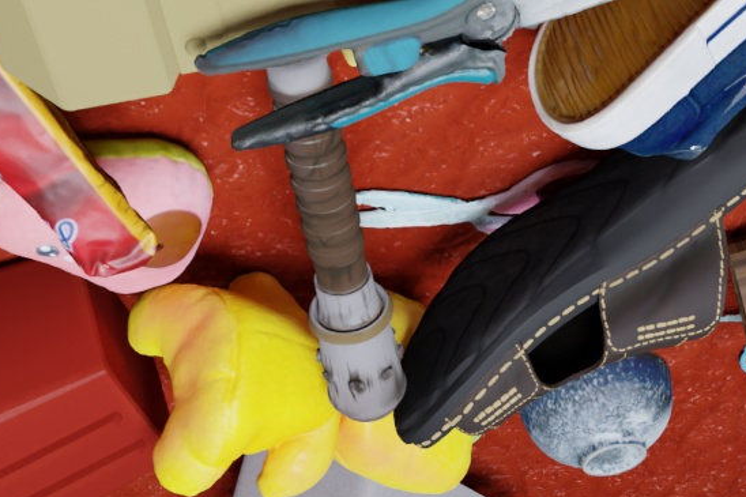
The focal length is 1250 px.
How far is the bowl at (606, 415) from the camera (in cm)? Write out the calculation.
Endpoints: (532, 439), (671, 377)
Actual size ≈ 11.0 cm
Size in the image = √((671 − 532)² + (439 − 377)²) = 152 px
Distance = focal length × actual size ÷ size in the image = 1250 × 11.0 ÷ 152 = 90.5 cm
